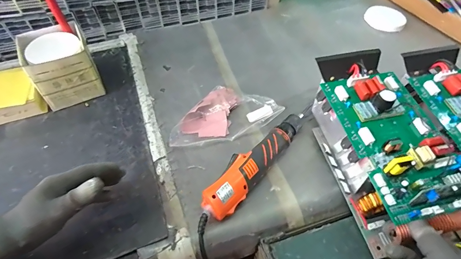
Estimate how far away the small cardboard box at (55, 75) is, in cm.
56.9
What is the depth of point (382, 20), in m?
0.74
